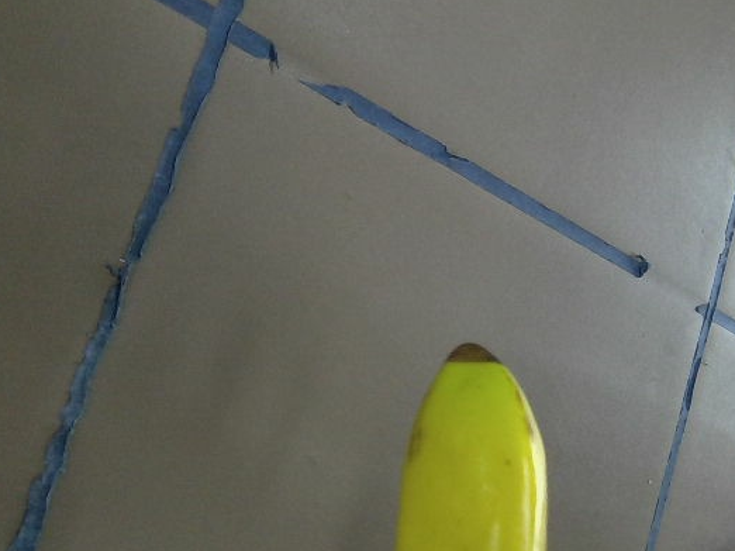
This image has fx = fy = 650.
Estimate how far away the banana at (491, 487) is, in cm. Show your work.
Physical span ~ 3.3 cm
Edge pixels: (403, 481), (545, 491)
Apparent span = sqrt((545 - 403)**2 + (491 - 481)**2) = 142 px
Depth = focal length * physical span / apparent span = 650 * 3.3 / 142 = 15.1 cm
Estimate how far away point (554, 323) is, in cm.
39.7
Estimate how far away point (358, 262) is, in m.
0.32
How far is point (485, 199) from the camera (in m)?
0.36
